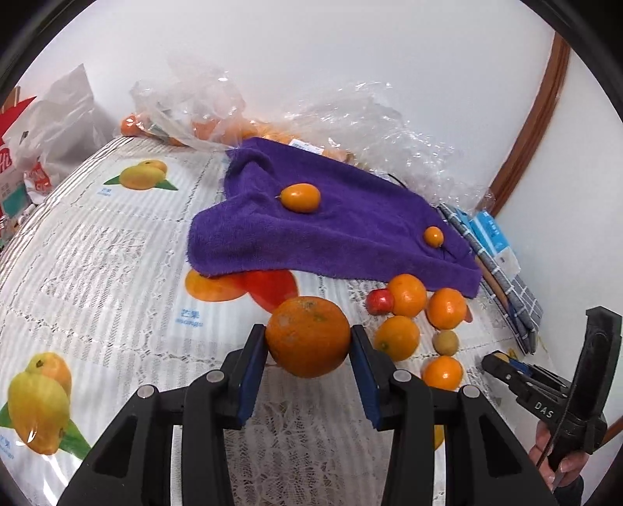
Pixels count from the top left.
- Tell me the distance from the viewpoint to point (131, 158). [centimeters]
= 21.7
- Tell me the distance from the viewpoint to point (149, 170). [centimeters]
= 21.0
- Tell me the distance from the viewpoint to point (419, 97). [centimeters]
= 39.5
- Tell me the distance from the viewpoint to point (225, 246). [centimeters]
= 15.2
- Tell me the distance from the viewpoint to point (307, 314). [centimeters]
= 10.6
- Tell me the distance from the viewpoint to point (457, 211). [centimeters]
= 42.2
